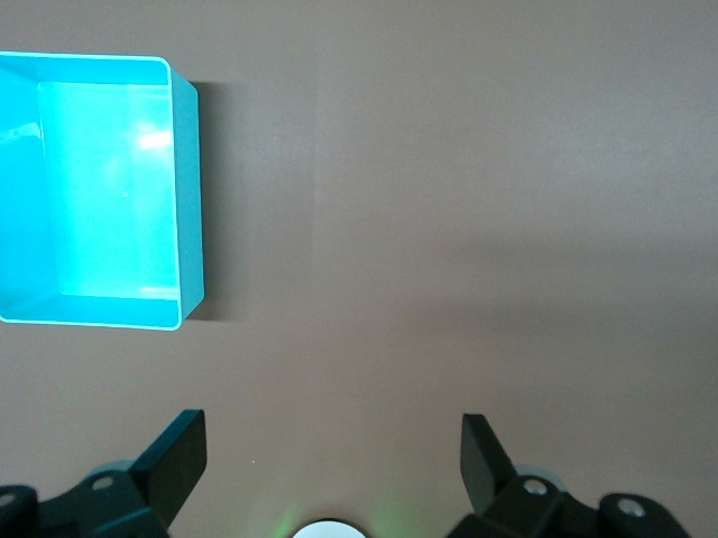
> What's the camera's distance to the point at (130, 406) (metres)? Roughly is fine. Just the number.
0.68
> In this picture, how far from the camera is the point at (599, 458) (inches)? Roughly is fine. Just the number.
27
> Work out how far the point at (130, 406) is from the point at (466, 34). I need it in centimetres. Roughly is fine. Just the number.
73
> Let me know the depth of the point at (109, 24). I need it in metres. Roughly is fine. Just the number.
0.57
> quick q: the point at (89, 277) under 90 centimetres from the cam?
yes
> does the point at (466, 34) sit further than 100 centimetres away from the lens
no
